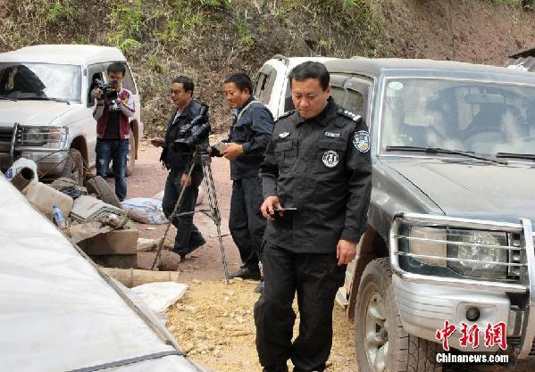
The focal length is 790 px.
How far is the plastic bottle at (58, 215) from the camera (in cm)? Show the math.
Edge pixels: (55, 205), (62, 229)
Actual size ≈ 22.5 cm
Size in pixels = √((62 - 55)² + (229 - 205)²) = 25 px
Distance = focal length · actual size / size in pixels = 790 · 22.5 / 25 = 711.0 cm
